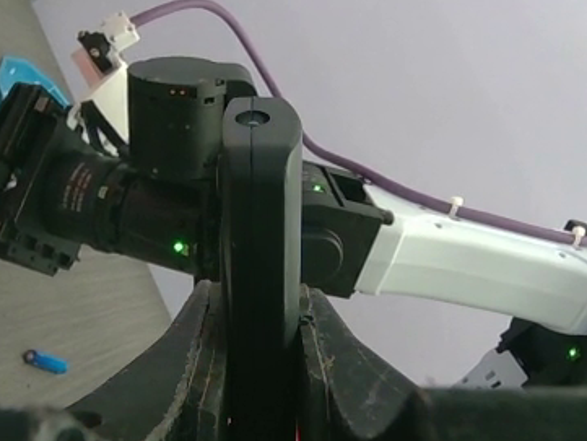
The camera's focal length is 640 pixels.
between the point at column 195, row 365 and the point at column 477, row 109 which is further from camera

That would be the point at column 477, row 109.

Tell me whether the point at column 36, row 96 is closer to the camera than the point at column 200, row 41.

yep

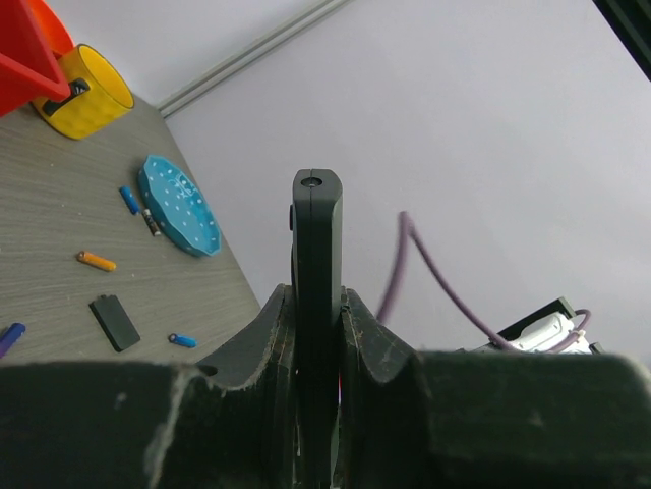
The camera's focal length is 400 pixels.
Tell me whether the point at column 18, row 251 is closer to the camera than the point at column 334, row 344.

nope

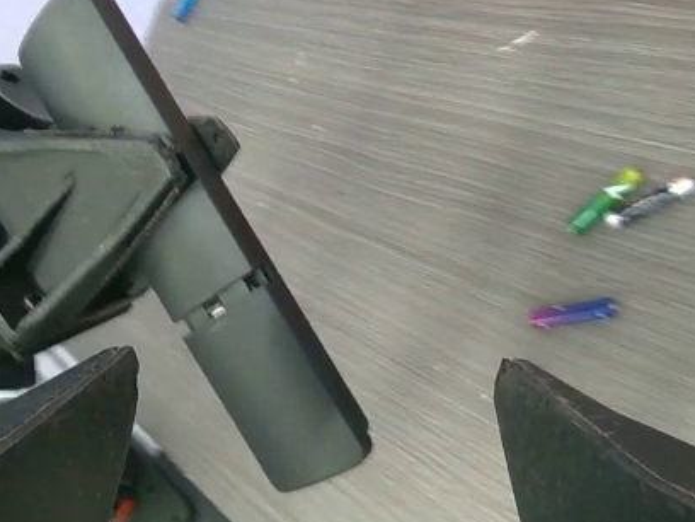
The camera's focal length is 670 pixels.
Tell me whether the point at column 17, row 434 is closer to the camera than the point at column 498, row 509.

yep

